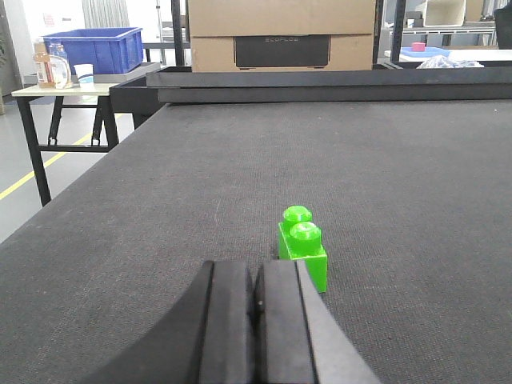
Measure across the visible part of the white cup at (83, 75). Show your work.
Actual size ≈ 9.1 cm
Edges: (82, 64), (85, 87)
Size in the image = √((85 - 82)² + (87 - 64)²) = 23 px
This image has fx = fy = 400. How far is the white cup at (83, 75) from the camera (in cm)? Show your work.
Depth = focal length × actual size / size in the image = 400 × 9.1 / 23 = 158.3 cm
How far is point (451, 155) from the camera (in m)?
0.636
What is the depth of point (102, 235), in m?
0.439
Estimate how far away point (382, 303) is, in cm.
32.6
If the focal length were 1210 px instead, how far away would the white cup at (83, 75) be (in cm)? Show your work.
Depth = focal length × actual size / size in the image = 1210 × 9.1 / 23 = 478.7 cm
